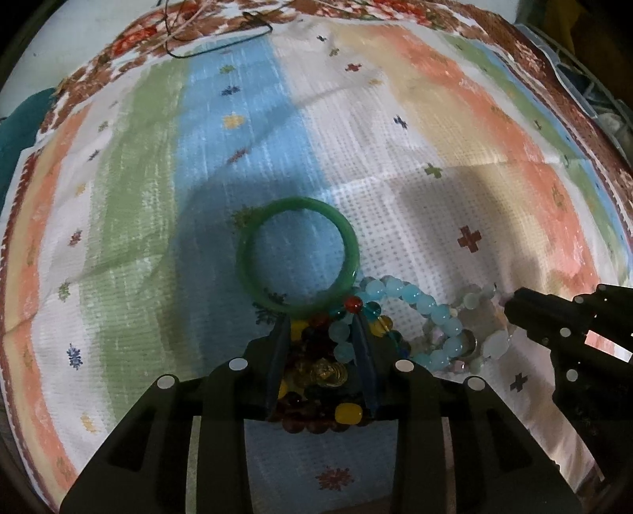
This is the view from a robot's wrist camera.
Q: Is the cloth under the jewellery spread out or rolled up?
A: The cloth is spread out.
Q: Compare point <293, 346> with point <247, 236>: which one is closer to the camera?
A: point <293, 346>
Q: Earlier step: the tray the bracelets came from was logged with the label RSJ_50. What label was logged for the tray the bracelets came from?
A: The tray was logged with the label RSJ_50.
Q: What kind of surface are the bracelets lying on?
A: A striped, patterned cloth
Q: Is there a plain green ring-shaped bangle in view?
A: Yes
